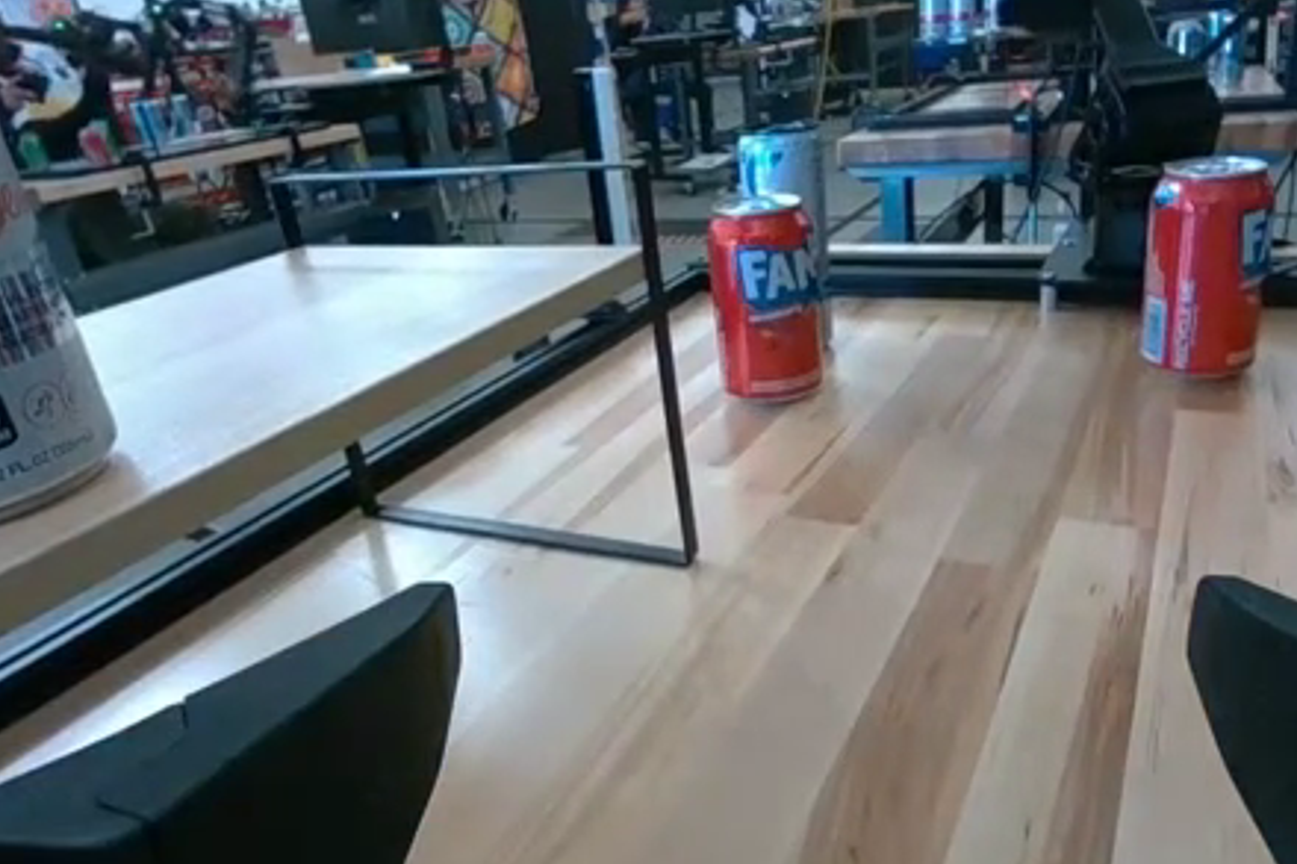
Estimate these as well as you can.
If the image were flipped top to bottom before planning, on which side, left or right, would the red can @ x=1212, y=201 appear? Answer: right
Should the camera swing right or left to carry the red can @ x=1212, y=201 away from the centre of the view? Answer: left
